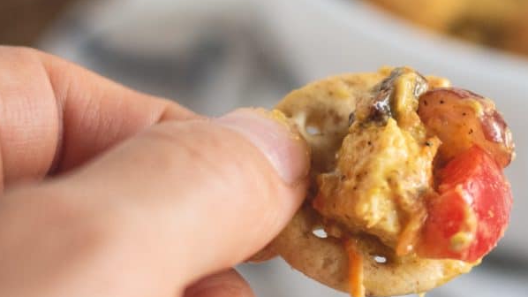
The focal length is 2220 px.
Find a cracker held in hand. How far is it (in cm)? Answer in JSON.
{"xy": [395, 183], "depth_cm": 39.1}
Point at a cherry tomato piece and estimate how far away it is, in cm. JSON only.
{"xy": [466, 209], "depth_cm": 38.5}
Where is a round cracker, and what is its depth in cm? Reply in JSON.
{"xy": [307, 225], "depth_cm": 40.5}
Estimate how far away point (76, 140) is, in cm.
42.1
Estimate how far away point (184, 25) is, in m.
0.73
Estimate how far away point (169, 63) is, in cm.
73.2
